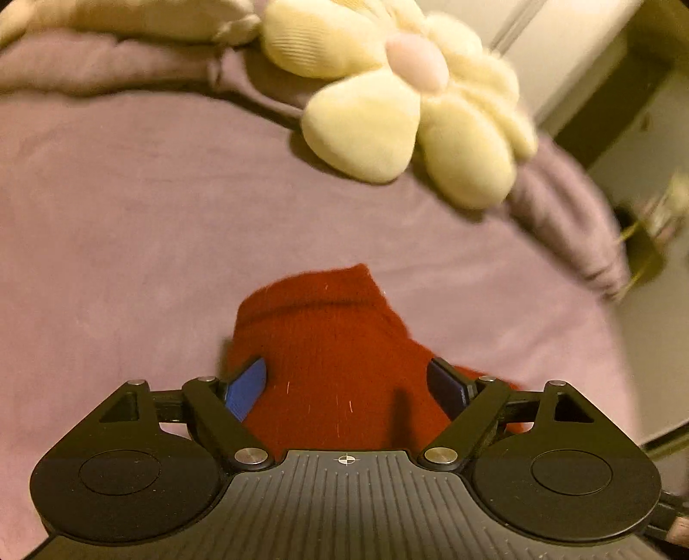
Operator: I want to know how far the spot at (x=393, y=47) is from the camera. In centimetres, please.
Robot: 42.6 centimetres
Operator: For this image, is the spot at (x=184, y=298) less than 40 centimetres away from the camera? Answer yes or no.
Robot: yes
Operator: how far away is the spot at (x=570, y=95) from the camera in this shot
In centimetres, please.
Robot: 243.4 centimetres
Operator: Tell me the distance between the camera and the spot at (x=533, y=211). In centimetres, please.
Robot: 50.3 centimetres
